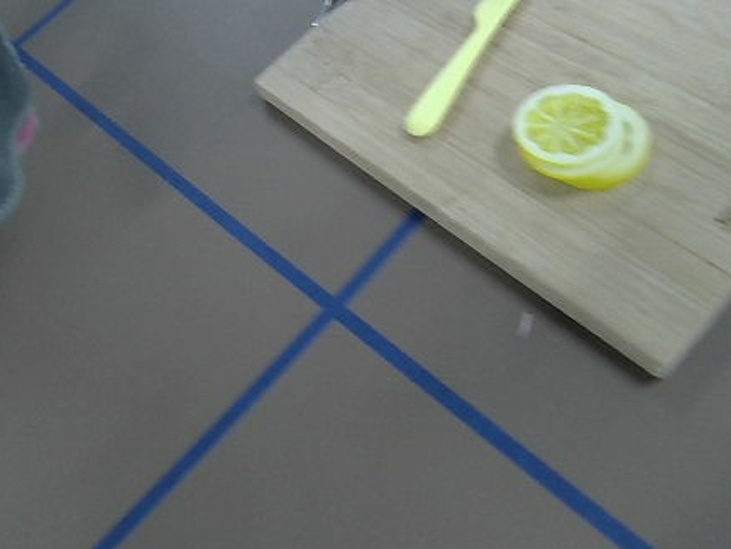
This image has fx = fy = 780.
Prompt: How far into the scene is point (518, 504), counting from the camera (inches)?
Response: Around 15.7 inches

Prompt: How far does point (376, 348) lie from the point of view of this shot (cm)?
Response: Around 45.3 centimeters

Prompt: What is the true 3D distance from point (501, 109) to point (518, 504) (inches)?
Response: Around 9.4 inches

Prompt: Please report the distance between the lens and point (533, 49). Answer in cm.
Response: Around 51.4 centimeters

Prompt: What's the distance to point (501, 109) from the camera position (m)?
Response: Around 0.496 meters

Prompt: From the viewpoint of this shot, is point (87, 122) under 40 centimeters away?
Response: No

